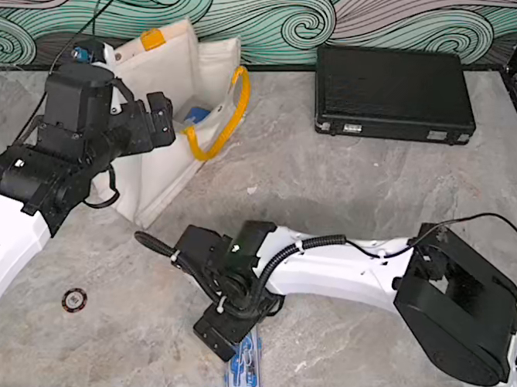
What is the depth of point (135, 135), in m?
0.677
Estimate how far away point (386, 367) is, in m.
0.838
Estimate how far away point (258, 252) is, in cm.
63.1
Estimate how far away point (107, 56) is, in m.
0.684
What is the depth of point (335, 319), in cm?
88.2
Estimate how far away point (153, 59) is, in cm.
101.1
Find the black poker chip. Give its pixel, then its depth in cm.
(75, 300), 90.0 cm
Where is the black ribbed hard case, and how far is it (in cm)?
(357, 80), 113.1 cm
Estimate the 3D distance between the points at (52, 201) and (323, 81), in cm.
73.1
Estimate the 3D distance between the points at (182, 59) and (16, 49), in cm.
43.1
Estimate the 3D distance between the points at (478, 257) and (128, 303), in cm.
56.6
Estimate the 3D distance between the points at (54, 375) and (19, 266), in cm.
42.2
